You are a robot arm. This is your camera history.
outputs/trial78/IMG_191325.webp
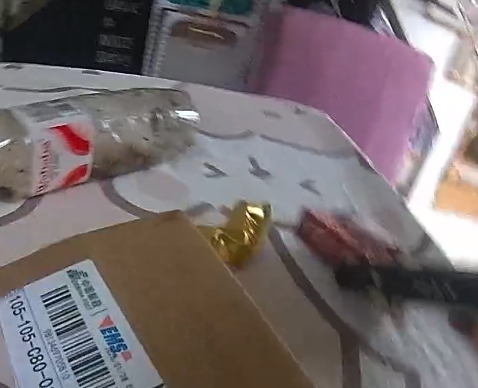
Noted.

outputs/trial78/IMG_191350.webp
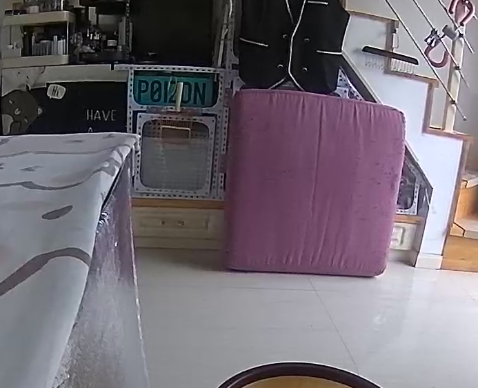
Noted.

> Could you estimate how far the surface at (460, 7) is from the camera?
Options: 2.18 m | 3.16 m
2.18 m
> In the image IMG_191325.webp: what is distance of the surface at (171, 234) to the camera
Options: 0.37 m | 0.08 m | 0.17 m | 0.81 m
0.17 m
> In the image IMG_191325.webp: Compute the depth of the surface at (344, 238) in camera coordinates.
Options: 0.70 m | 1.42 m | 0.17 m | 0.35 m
0.35 m
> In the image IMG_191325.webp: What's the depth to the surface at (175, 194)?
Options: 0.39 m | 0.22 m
0.39 m
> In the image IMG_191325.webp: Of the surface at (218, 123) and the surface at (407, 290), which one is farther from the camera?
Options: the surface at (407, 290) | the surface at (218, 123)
the surface at (218, 123)
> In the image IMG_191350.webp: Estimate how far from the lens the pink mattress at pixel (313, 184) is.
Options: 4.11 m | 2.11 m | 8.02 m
2.11 m
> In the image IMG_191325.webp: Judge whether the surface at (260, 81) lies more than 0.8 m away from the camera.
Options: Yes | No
Yes
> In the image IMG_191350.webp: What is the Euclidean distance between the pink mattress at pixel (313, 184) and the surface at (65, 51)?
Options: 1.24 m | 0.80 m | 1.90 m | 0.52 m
1.24 m
